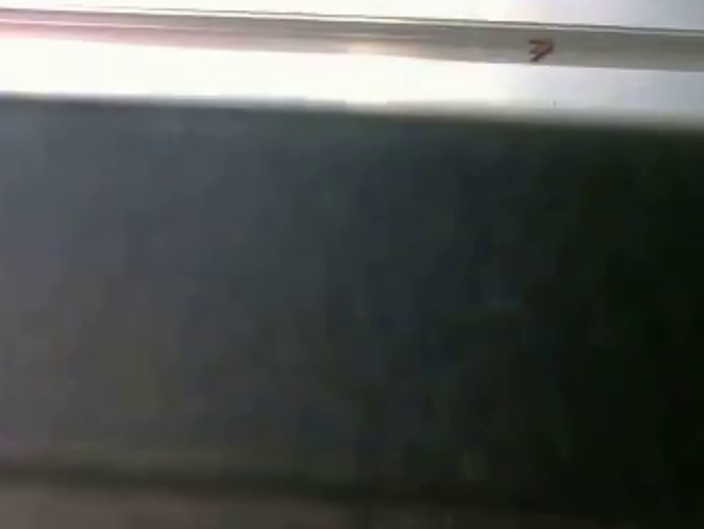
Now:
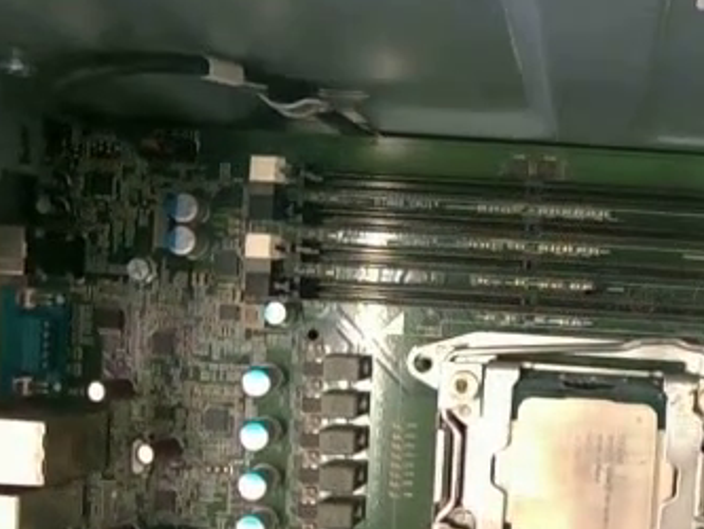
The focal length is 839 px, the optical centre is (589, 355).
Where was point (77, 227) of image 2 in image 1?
out of view
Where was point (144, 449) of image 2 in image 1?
out of view
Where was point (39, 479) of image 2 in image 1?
out of view
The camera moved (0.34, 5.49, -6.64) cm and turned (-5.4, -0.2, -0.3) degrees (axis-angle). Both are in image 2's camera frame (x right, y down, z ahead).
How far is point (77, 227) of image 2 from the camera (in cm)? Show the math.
In image 1: out of view, so can't triangulate
Depth by eye ≈ 23.9 cm
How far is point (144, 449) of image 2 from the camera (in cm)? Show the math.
In image 1: out of view, so can't triangulate
Depth by eye ≈ 22.9 cm
